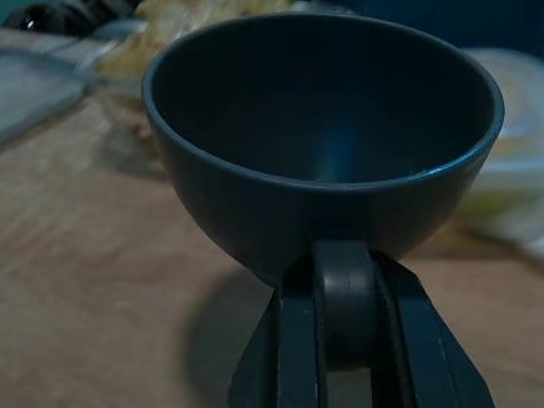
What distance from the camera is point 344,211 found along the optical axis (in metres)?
0.102

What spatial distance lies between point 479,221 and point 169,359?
15.4 centimetres

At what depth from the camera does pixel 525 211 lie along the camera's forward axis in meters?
0.224

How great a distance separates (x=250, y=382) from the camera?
73 millimetres

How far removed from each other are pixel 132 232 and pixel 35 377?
0.086 metres

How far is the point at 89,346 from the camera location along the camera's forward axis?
20.7cm

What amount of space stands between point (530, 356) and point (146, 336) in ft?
0.501

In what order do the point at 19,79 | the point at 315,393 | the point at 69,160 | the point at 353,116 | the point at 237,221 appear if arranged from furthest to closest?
the point at 19,79
the point at 69,160
the point at 353,116
the point at 237,221
the point at 315,393

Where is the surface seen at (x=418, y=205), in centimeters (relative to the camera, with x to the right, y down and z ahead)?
(3.2, 0.0, 10.7)

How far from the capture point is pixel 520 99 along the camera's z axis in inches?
9.91

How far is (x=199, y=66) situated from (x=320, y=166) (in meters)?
0.057

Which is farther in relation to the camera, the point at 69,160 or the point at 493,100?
the point at 69,160

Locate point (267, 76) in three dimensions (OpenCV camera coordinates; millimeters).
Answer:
(-1, -43, 171)

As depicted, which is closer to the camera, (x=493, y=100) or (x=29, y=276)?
(x=493, y=100)

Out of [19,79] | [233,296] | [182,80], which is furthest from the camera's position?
[19,79]

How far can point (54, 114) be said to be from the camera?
0.368 metres

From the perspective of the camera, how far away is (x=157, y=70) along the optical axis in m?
0.136

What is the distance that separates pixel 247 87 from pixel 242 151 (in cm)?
2.2

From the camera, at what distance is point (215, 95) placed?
16.3cm

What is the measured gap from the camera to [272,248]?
117 mm

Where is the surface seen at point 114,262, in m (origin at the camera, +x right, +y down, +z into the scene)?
(-0.077, 0.029, 0.245)

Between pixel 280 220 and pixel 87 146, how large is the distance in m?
0.260

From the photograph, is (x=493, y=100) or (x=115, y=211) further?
(x=115, y=211)
